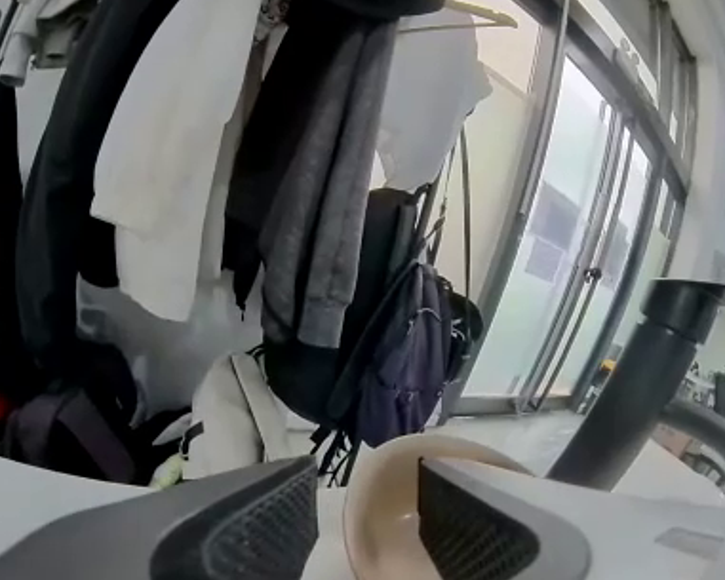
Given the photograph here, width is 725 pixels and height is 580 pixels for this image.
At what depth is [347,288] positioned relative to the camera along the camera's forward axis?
16.07 inches

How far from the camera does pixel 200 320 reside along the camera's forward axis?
27.67 inches

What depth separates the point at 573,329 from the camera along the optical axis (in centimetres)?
181.4

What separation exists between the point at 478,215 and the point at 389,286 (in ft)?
3.362

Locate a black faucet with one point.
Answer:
(653, 383)

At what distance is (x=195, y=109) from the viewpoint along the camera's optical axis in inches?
10.55

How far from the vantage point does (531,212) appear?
4.850 ft

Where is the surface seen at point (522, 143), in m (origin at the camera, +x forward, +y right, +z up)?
(1.355, 0.852, 0.806)

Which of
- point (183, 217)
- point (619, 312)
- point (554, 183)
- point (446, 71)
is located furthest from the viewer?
point (619, 312)

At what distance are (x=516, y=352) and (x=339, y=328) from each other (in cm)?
175.0

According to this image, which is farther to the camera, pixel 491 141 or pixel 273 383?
pixel 491 141

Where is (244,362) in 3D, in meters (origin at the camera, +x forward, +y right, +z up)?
(0.693, -0.308, -0.184)

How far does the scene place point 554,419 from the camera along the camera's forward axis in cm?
198.8

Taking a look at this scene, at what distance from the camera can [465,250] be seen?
1.392 metres

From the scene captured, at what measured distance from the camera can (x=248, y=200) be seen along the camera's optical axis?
0.565m

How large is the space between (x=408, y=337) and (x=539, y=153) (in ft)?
4.707

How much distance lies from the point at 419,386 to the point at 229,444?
466 millimetres

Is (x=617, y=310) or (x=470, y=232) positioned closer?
(x=470, y=232)
